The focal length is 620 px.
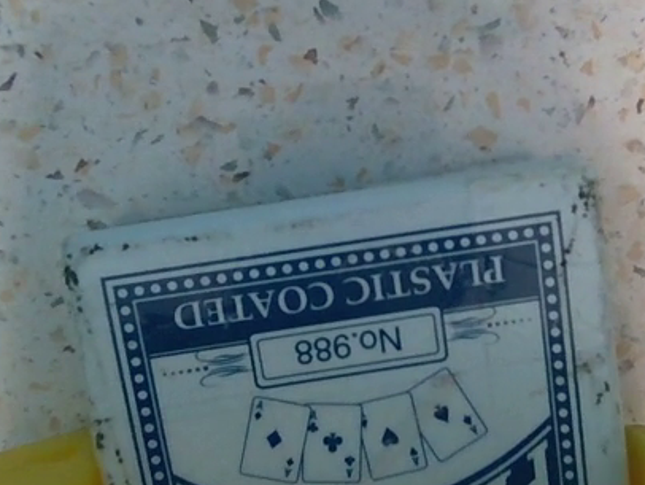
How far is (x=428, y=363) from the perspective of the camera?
0.253 ft

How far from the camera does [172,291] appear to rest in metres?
0.077

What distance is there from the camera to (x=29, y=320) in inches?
3.74

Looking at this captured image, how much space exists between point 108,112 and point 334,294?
0.043 meters

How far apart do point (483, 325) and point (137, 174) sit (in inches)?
2.10

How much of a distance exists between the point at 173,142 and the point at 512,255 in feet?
0.164

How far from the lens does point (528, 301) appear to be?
0.249ft

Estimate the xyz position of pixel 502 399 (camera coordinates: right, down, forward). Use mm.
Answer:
(23, 20, 77)

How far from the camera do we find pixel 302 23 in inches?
3.46

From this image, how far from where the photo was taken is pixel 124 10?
8.8 cm

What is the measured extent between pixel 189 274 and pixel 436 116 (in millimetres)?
41

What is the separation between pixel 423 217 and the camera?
7.5 cm

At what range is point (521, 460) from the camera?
78 mm

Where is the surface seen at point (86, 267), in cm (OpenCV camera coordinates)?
(-2.8, 0.3, 7.7)
